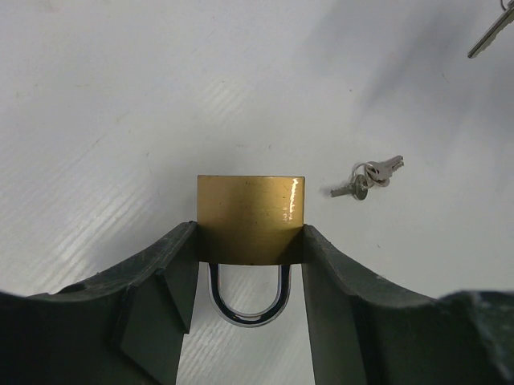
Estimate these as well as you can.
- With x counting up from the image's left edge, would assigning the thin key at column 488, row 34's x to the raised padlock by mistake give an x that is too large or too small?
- Too large.
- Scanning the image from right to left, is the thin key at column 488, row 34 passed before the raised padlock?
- Yes.
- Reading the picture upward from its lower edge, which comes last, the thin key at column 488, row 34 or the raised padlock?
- The thin key.
